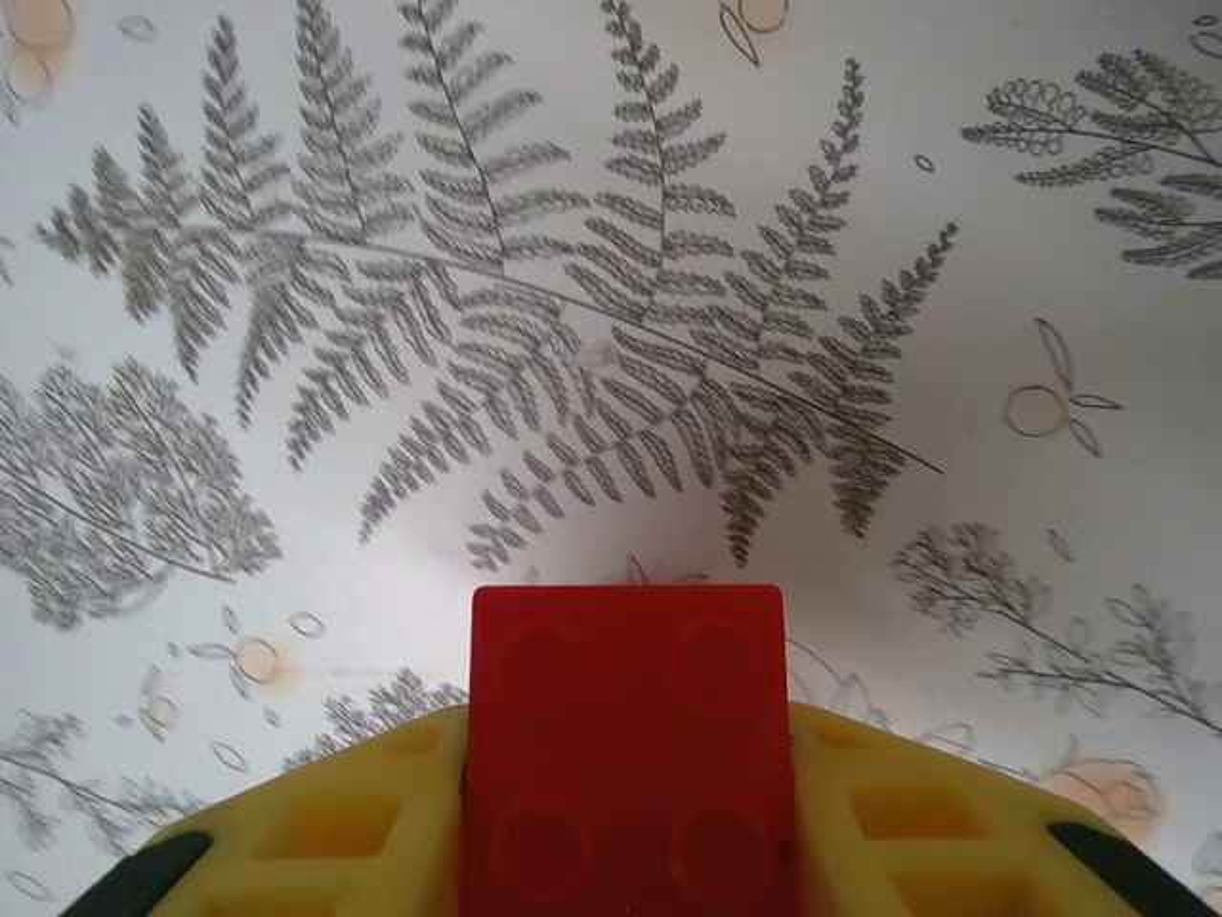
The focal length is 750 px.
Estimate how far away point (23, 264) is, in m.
0.139
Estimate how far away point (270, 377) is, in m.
0.134
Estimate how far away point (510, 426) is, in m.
0.127
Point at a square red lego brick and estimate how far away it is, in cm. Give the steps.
Position in the image: (631, 768)
Endpoints: (468, 751), (789, 751)
Size in pixels = 789 - 468 = 321 px
Actual size: about 3.3 cm
Distance = focal length * actual size / size in pixels = 750 * 3.3 / 321 = 7.7 cm
